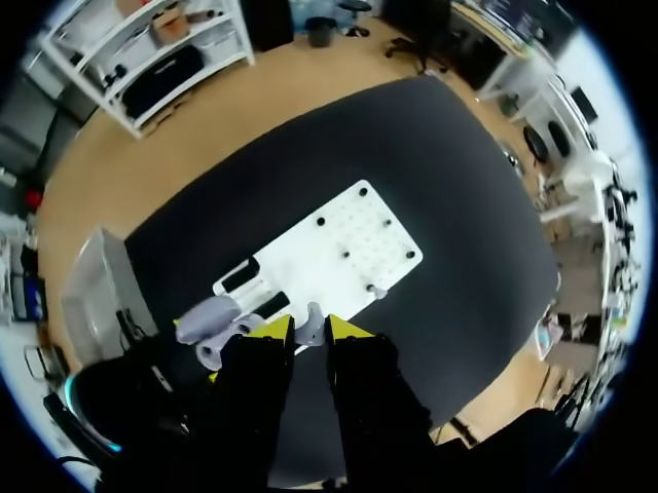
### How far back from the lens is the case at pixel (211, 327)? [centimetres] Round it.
roughly 11 centimetres

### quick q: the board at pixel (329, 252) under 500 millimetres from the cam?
yes

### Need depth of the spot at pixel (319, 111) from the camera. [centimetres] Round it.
roughly 36 centimetres

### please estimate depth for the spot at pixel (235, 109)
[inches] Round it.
roughly 49 inches

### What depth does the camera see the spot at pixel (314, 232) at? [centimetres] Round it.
roughly 32 centimetres

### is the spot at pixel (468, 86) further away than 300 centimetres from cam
no

